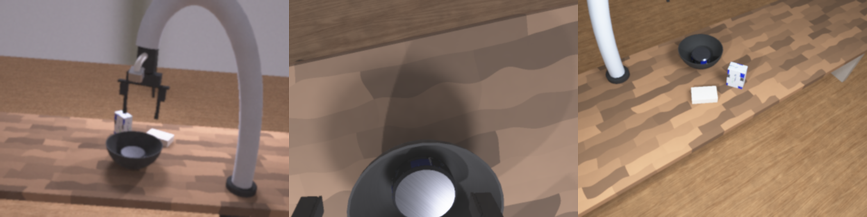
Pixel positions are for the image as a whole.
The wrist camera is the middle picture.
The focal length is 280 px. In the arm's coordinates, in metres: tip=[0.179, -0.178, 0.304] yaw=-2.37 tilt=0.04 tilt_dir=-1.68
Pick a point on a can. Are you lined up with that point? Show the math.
Can: pixel (423, 188)
Where the gripper would land: (390, 94)
Gap right in the image ~ 0.039 m
Gap up in the image ~ -0.112 m
Image right, in the arm's axes = (cos(yaw), sin(yaw)) = (cos(-2.37), sin(-2.37)) = (-0.717, -0.697)
Image up, in the arm's axes = (-sin(yaw), cos(yaw)) = (0.697, -0.717)
Move = gap right * image right + gap up * image up = 0.039 * (-0.717, -0.697) + (-0.112) * (0.697, -0.717) = (-0.106, 0.053) m
New position = tip + move = (0.179, -0.178) + (-0.106, 0.053) = (0.073, -0.125) m
Length of the move = sqrt((-0.106)**2 + 0.053**2) = 0.119 m
Lined up (within 0.02 m)? 0.119 >= 0.02, so no
